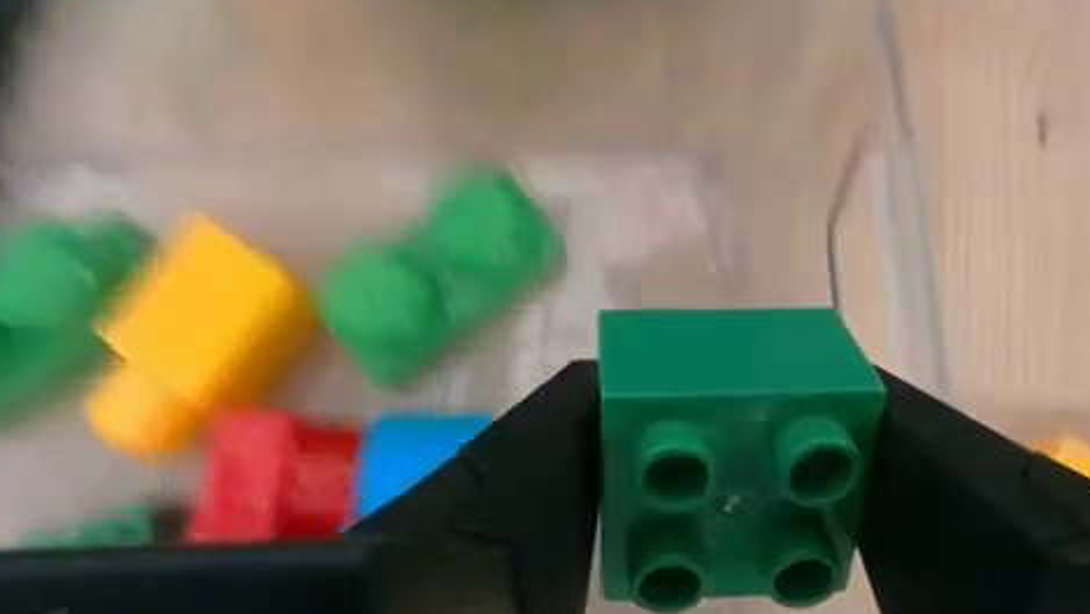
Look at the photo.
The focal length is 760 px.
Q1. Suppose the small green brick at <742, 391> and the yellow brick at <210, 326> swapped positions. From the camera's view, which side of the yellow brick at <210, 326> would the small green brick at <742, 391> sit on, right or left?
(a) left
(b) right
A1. a

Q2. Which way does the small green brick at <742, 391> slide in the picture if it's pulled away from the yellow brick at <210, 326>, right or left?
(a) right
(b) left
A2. a

